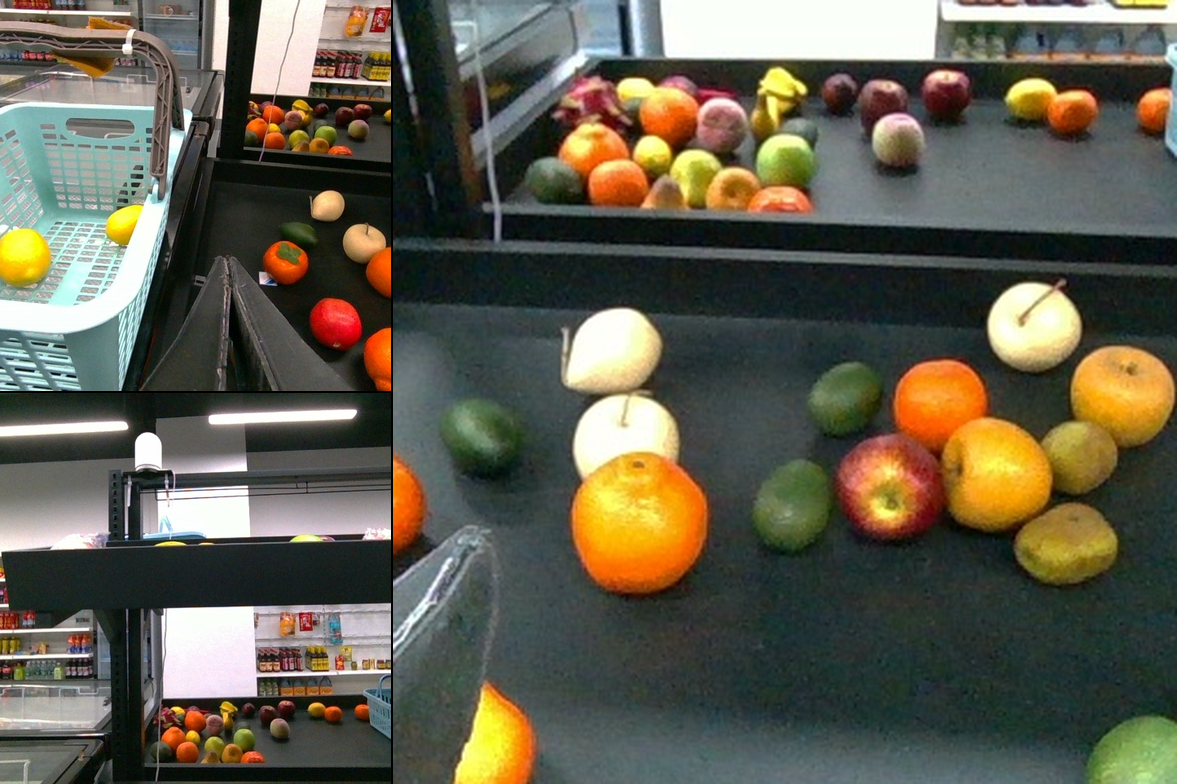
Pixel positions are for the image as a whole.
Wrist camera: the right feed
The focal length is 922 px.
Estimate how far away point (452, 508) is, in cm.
76.0
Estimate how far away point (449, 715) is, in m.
0.089
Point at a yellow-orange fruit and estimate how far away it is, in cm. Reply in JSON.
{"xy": [995, 473], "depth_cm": 70.4}
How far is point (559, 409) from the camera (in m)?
0.884
